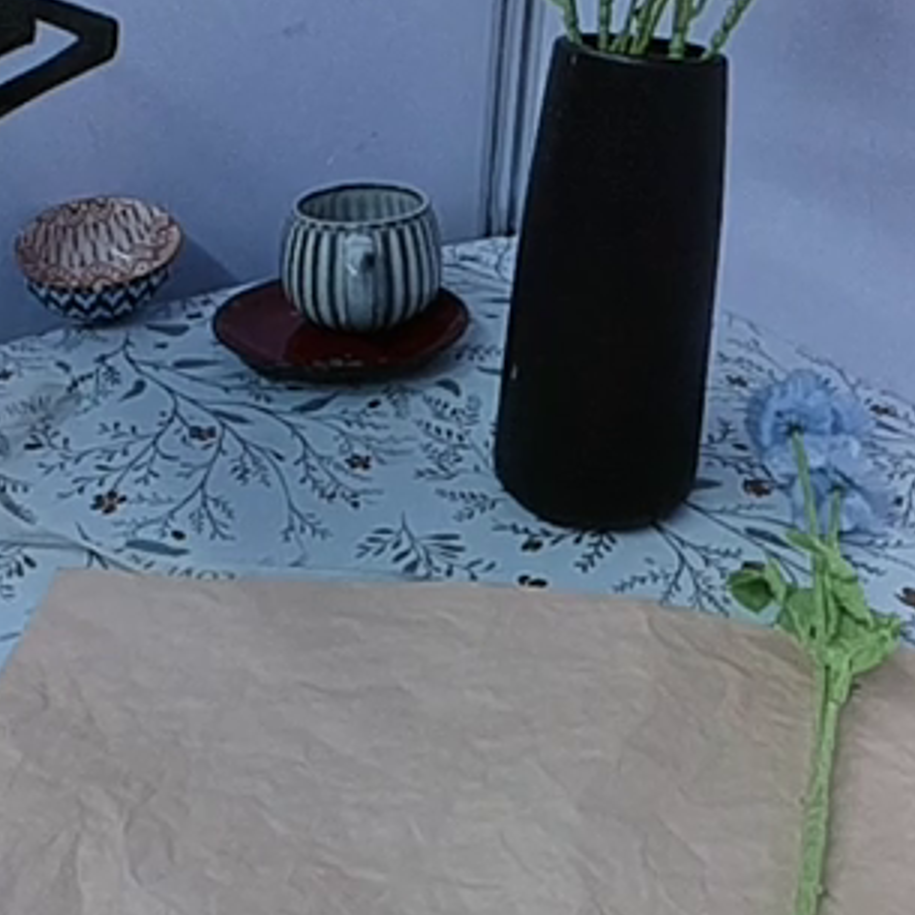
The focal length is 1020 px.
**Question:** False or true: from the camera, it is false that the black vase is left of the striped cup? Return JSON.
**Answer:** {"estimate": "true"}

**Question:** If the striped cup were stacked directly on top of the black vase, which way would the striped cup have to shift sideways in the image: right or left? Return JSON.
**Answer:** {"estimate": "right"}

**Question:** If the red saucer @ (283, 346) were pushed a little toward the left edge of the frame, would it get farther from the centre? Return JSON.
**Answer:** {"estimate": "yes"}

